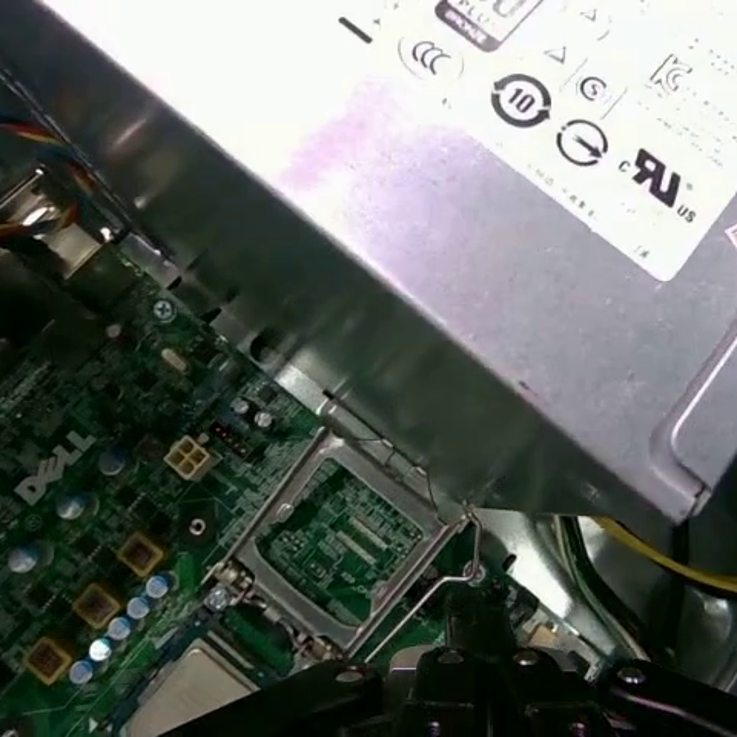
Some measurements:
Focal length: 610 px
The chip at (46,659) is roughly 12 mm across.
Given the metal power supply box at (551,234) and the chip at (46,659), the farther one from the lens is the chip.
